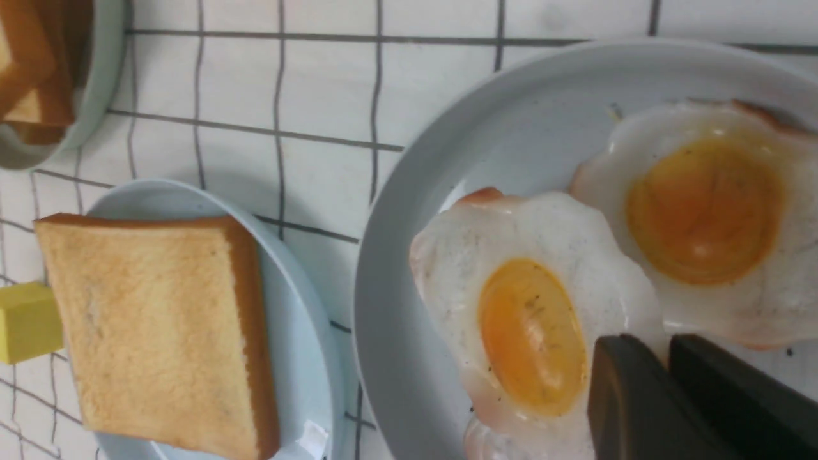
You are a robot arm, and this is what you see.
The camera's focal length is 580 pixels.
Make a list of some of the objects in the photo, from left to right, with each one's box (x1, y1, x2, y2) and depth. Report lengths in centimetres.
- yellow block: [0, 282, 63, 364]; 34.7 cm
- toasted bread slice: [0, 0, 57, 115]; 25.1 cm
- light blue plate: [0, 0, 127, 170]; 27.7 cm
- toasted bread slice: [4, 0, 74, 126]; 27.7 cm
- toasted bread slice: [9, 0, 93, 145]; 27.9 cm
- toasted bread slice: [35, 214, 279, 460]; 27.6 cm
- light blue plate: [88, 180, 346, 460]; 26.6 cm
- large gray plate: [355, 40, 818, 460]; 19.4 cm

